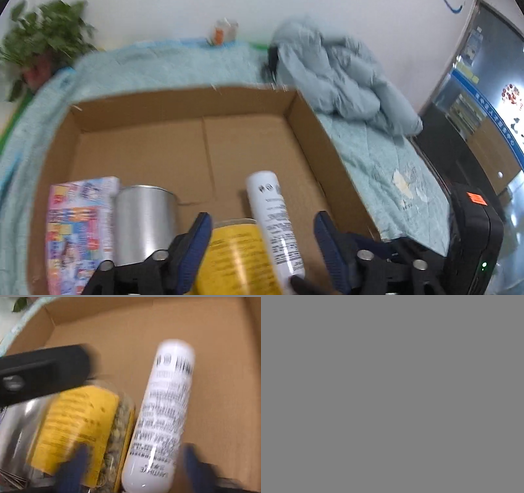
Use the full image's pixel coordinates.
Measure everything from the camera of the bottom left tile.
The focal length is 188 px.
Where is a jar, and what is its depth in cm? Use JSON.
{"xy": [85, 428], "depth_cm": 13.7}
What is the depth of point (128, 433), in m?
0.17
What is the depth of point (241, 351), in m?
0.20
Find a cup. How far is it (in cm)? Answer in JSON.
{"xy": [18, 438], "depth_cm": 16.7}
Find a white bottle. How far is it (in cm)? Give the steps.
Location: (162, 416)
Edge pixels: (135, 426), (180, 439)
Apparent size = √((180 - 135)² + (439 - 426)²) = 47 px
True size ≈ 4.0 cm
Depth = focal length × true size / apparent size = 188 × 4.0 / 47 = 16.0 cm
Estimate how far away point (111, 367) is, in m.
0.27
